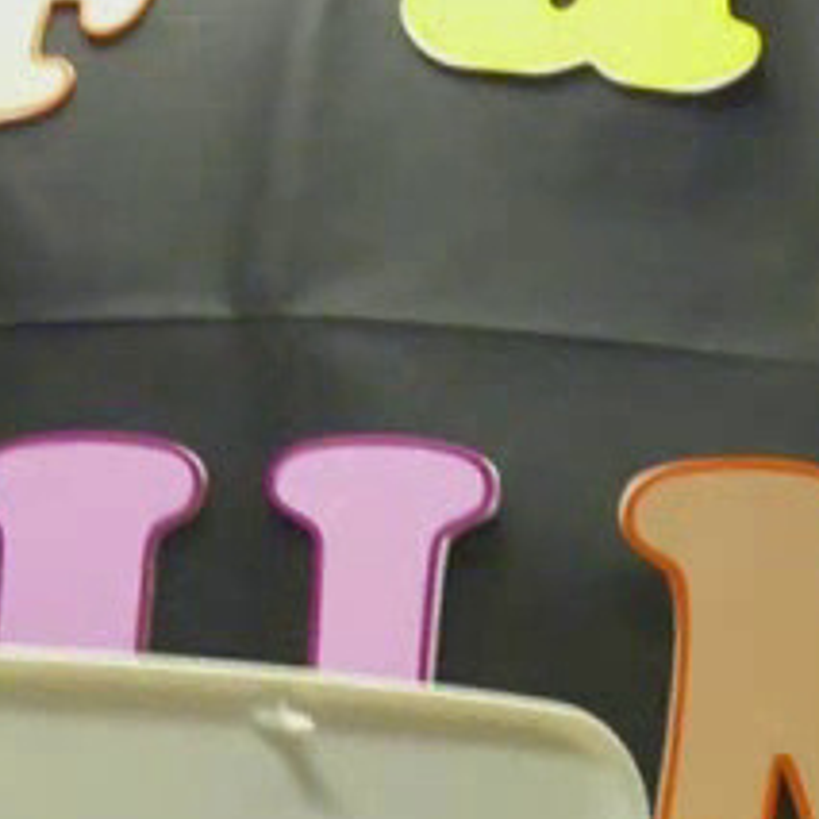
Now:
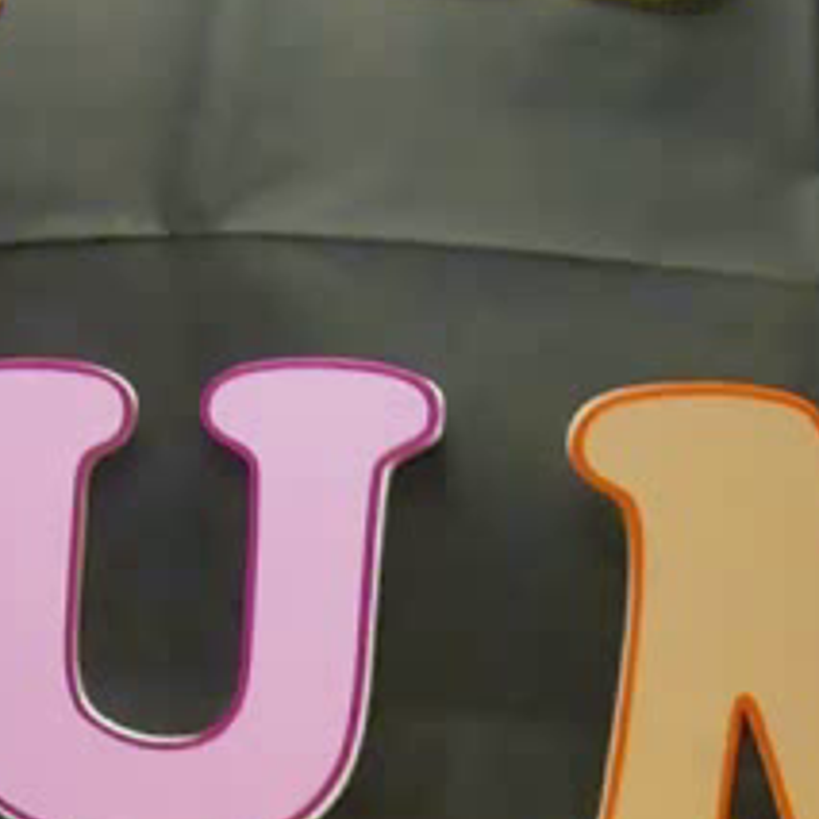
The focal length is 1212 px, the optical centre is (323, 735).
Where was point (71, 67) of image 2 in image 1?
[141, 151]
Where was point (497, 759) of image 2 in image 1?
hidden
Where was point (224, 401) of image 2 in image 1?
[290, 476]
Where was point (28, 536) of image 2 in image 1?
[96, 601]
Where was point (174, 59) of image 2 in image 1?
[240, 146]
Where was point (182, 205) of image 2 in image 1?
[249, 288]
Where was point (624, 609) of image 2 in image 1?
[671, 673]
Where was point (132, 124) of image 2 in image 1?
[201, 209]
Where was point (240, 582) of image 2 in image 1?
[302, 647]
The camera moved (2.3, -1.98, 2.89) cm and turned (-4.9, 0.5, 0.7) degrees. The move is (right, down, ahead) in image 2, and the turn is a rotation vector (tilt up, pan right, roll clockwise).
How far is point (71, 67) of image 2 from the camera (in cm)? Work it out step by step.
In image 1: (141, 151)
Lens distortion: too large to triangulate
Estimated depth ≈ 59.8 cm
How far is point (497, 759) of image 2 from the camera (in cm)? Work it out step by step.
In image 1: hidden, so can't triangulate
Estimated depth ≈ 57.4 cm
